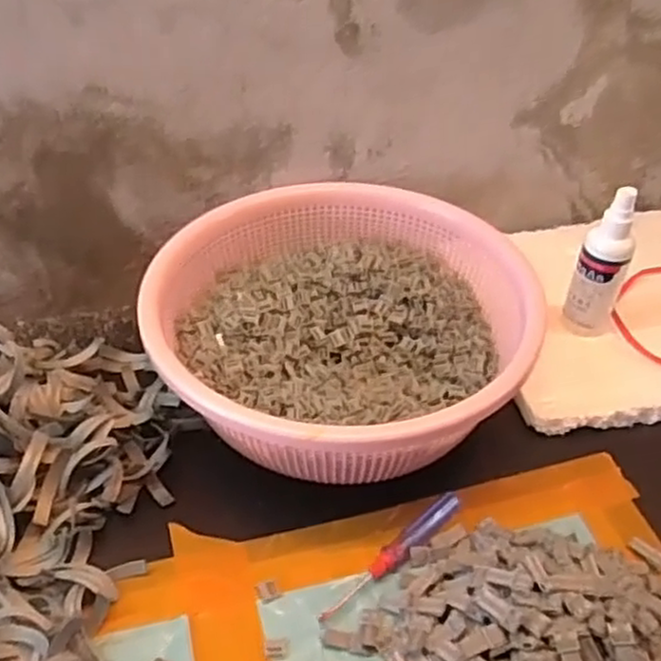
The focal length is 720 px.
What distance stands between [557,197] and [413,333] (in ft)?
0.798

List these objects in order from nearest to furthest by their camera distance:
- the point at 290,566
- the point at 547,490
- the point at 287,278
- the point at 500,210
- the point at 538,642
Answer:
1. the point at 538,642
2. the point at 290,566
3. the point at 547,490
4. the point at 287,278
5. the point at 500,210

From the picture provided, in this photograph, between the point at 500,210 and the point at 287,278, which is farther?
the point at 500,210

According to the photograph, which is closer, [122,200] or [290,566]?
[290,566]

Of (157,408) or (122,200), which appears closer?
(157,408)

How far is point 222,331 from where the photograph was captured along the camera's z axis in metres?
0.526

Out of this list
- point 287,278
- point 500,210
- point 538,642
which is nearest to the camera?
point 538,642

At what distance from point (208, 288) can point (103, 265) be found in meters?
0.105

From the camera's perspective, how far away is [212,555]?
46.1 centimetres

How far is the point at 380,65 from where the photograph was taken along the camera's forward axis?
565mm

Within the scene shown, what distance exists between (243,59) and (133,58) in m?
0.078

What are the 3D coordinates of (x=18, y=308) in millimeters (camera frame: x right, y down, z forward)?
(-263, -19, 613)

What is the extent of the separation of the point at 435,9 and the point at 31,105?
306mm

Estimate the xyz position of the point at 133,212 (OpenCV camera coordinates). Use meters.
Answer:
(-0.160, -0.097, 0.591)

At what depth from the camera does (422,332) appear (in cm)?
56.3

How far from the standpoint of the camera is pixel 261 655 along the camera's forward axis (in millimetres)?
414

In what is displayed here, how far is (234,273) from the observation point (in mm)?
590

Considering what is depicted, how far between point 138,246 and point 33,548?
256mm

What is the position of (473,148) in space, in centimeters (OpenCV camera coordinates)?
(12.7, -16.2, 63.7)

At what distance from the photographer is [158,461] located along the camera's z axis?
0.498 metres

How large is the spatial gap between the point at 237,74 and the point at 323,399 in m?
0.250

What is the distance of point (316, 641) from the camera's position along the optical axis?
1.383 feet

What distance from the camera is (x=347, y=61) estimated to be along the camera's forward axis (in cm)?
55.7
